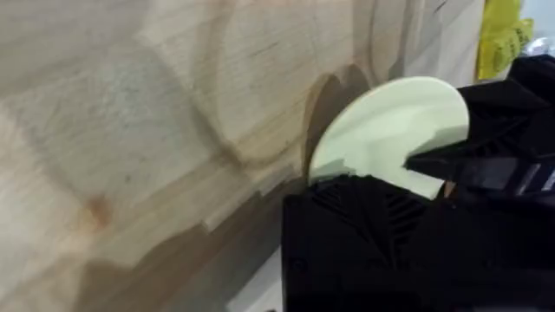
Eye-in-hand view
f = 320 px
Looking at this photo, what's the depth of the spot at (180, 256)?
Close to 12.7 cm.
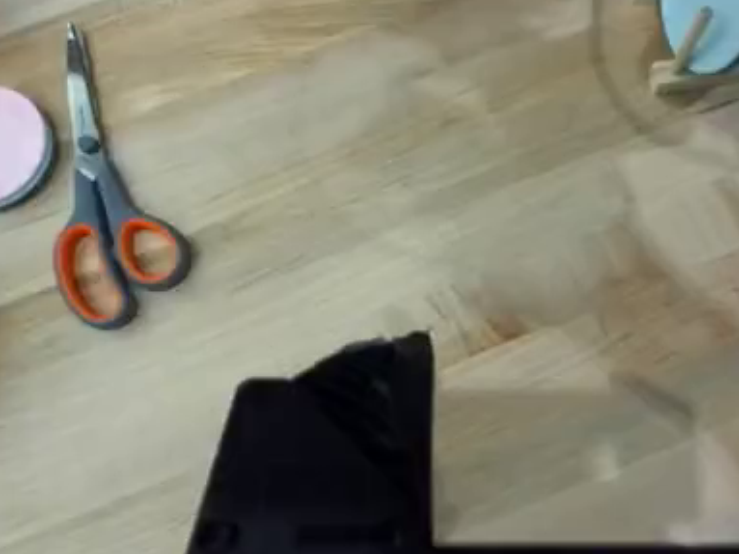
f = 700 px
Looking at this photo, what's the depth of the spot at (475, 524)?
Close to 39.2 cm.
